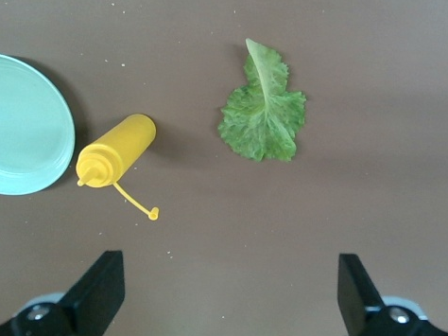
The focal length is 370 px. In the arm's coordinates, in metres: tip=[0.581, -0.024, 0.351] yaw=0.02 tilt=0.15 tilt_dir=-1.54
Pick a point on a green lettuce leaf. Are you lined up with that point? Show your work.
Green lettuce leaf: pixel (263, 114)
Where the gripper would land: (247, 105)
Offset right in the picture ≈ 0.021 m
Offset up in the picture ≈ -0.011 m
Picture right, in the arm's axes = (cos(yaw), sin(yaw)) = (cos(0.02), sin(0.02)) = (1.000, 0.020)
Picture up, in the arm's axes = (-sin(yaw), cos(yaw)) = (-0.020, 1.000)
Move = offset right * picture right + offset up * picture up = 0.021 * (1.000, 0.020) + (-0.011) * (-0.020, 1.000) = (0.021, -0.011) m
New position = tip + move = (0.581, -0.024) + (0.021, -0.011) = (0.602, -0.035) m
Length of the move = sqrt(0.021^2 + (-0.011)^2) = 0.024 m
Lined up (within 0.02 m)? 0.024 >= 0.02, so no
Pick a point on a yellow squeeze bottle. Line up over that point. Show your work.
Yellow squeeze bottle: pixel (106, 159)
Where the gripper would land: (247, 105)
Offset right in the picture ≈ -0.142 m
Offset up in the picture ≈ -0.026 m
Picture right, in the arm's axes = (cos(yaw), sin(yaw)) = (cos(0.02), sin(0.02)) = (1.000, 0.020)
Picture up, in the arm's axes = (-sin(yaw), cos(yaw)) = (-0.020, 1.000)
Move = offset right * picture right + offset up * picture up = -0.142 * (1.000, 0.020) + (-0.026) * (-0.020, 1.000) = (-0.141, -0.029) m
New position = tip + move = (0.581, -0.024) + (-0.141, -0.029) = (0.440, -0.053) m
Length of the move = sqrt((-0.141)^2 + (-0.029)^2) = 0.144 m
Already lined up (within 0.02 m)? 0.144 >= 0.02, so no
